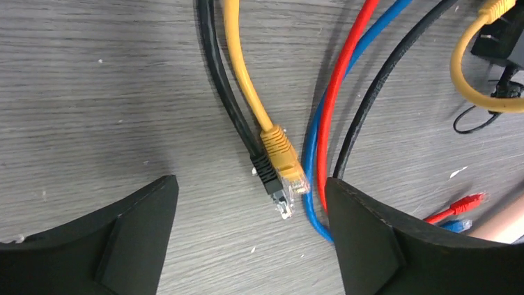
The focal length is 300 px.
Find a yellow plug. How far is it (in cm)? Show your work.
Location: (281, 150)
Opposite edges: (274, 167), (297, 155)
Size in pixels = sqrt((297 - 274)^2 + (167 - 155)^2) = 26 px
Real size ≈ 1.4 cm
Distance from the camera = focal length * real size / size in pixels = 300 * 1.4 / 26 = 16.2 cm
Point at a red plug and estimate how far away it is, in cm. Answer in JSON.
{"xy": [463, 205], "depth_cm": 30.7}
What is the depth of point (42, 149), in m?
0.121
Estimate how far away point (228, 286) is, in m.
0.206
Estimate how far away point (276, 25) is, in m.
0.145
